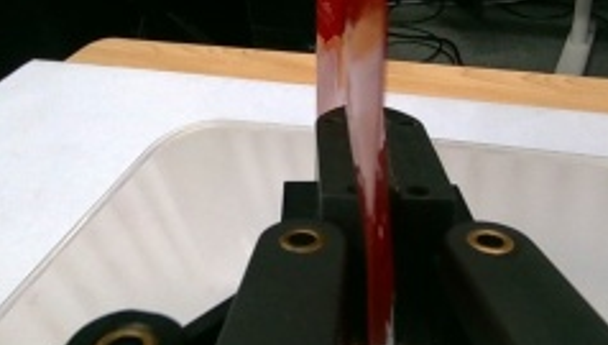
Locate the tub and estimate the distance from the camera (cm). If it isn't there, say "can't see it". x=95, y=249, 20 centimetres
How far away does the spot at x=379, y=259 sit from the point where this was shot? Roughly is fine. 8 centimetres.
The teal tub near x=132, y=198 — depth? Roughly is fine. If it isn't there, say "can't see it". can't see it
